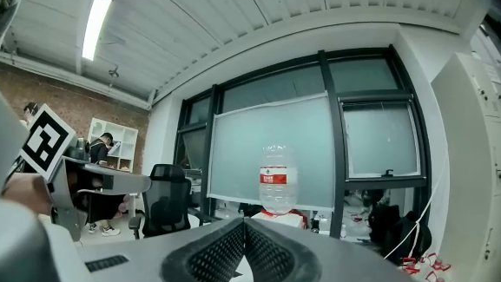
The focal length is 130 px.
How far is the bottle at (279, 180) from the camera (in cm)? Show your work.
Actual size ~ 21.7 cm
Edges: (260, 180), (297, 180)
Apparent size = 297 - 260 = 37 px
Depth = focal length * actual size / apparent size = 130 * 21.7 / 37 = 76.2 cm
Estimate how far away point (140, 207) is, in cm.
224.6
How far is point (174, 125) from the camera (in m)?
2.24
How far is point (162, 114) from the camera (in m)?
2.28
